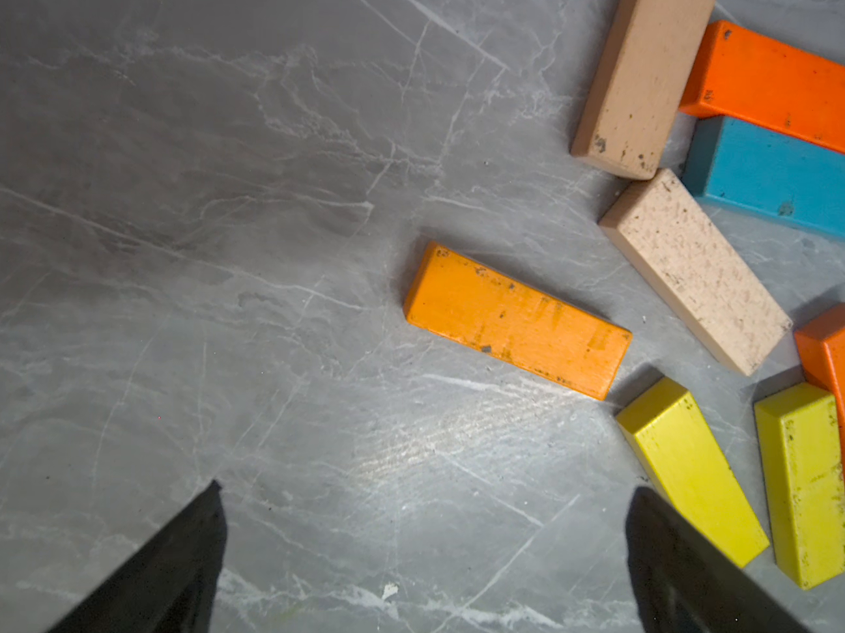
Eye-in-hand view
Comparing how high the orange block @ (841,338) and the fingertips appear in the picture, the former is higher.
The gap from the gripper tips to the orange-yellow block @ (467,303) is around 7.4 cm.
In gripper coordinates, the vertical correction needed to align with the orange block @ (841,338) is 2.2 cm down.
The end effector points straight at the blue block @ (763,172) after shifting 12.8 cm right and 4.2 cm up.
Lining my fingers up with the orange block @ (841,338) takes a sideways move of 17.6 cm right.
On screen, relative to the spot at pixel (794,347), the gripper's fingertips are lower.
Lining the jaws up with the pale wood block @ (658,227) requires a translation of 8.6 cm right and 2.6 cm up.
